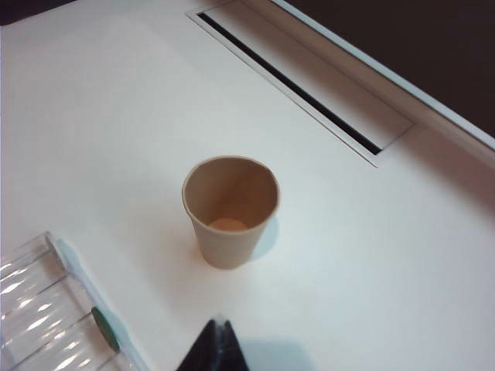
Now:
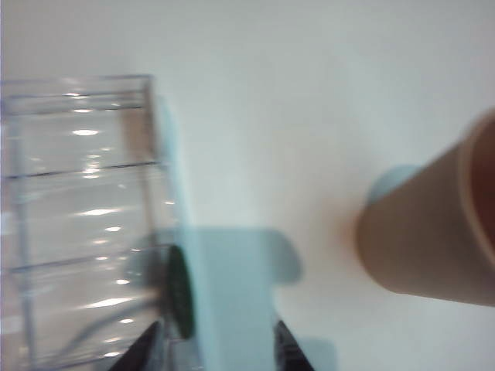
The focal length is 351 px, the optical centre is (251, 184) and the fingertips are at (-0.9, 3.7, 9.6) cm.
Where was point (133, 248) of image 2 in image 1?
[72, 325]
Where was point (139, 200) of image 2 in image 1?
[67, 298]
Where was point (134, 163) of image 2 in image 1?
[56, 280]
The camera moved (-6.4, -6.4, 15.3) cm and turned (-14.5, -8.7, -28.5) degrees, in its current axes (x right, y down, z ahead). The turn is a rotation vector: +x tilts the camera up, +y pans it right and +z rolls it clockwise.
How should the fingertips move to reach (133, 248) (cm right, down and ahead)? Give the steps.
Same point in image 1: (72, 325)
Lens distortion: small
Without the rotation = (72, 325) rotated by (14.5, 8.7, 28.5) degrees = (118, 149)
Disparity in y = 149 - 248 = -99 px
Pixels from centre = 149 - 184 = -35 px
Depth = (focal length * move down - pixels from centre * move ahead) / disparity = (351 * (-6.4) - (-35) * 15.3) / (-99) = (-2246.4 - (-535.5)) / (-99) = -1710.9 / (-99) = 17.3 cm
Right of the camera = (x - centre x) * depth / focal length = (133 - 251) * 17.3 / 351 = -5.8 cm
Down from the camera = (y - centre y) * depth / focal length = (248 - 184) * 17.3 / 351 = 3.2 cm
Offset = (right, down, depth) - fingertips = (-5.8, 3.2, 17.3) - (-0.9, 3.7, 9.6) = (-4.9, -0.5, 7.7) cm
If I closed now, would that point be between the fingertips? no
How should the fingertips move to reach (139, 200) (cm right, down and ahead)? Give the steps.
Same point in image 1: (67, 298)
Lens distortion: small
Without the rotation = (67, 298) rotated by (14.5, 8.7, 28.5) degrees = (123, 125)
Disparity in y = 125 - 200 = -75 px
Pixels from centre = 125 - 184 = -59 px
Depth = (focal length * move down - pixels from centre * move ahead) / disparity = (351 * (-6.4) - (-59) * 15.3) / (-75) = (-2246.4 - (-902.7)) / (-75) = -1343.7 / (-75) = 17.9 cm
Right of the camera = (x - centre x) * depth / focal length = (139 - 251) * 17.9 / 351 = -5.7 cm
Down from the camera = (y - centre y) * depth / focal length = (200 - 184) * 17.9 / 351 = 0.8 cm
Offset = (right, down, depth) - fingertips = (-5.7, 0.8, 17.9) - (-0.9, 3.7, 9.6) = (-4.8, -2.9, 8.3) cm
If I closed now, would that point be between the fingertips? no
